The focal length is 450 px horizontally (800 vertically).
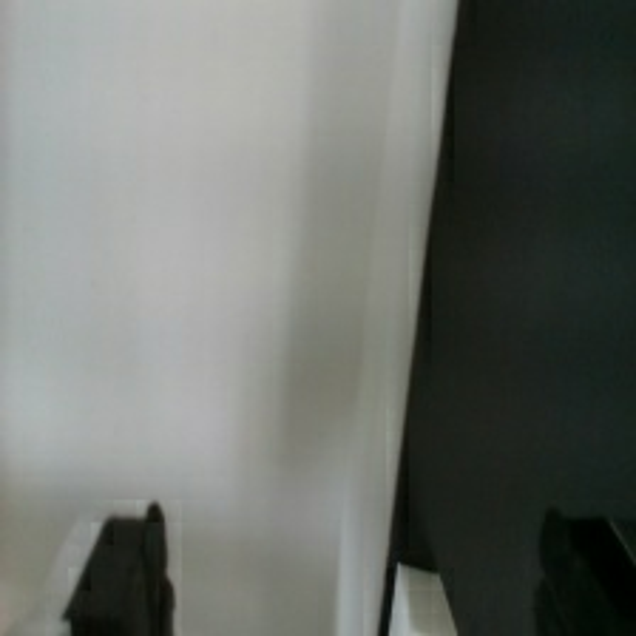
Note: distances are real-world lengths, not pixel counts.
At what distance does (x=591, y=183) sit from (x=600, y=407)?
59 mm

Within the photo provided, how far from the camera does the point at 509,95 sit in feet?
0.62

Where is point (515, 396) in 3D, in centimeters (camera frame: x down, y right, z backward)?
(2.1, 8.9, -20.7)

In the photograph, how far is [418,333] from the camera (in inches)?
7.92

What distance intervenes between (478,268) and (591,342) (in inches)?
2.25

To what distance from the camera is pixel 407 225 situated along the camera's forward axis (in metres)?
0.20

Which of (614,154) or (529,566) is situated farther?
(529,566)

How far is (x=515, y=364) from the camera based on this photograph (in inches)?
8.06

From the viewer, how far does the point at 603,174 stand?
196 mm

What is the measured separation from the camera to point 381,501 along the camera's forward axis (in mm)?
211

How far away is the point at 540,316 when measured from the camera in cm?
20.2

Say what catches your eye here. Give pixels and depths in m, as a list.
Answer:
- dark table [540, 254]: 0.199 m

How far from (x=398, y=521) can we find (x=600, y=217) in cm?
11.8

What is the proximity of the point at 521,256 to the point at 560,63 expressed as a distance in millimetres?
48

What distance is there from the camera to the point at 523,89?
0.623 ft

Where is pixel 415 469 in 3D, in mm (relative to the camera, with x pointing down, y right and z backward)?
(41, 44, -209)

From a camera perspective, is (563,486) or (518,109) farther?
(563,486)
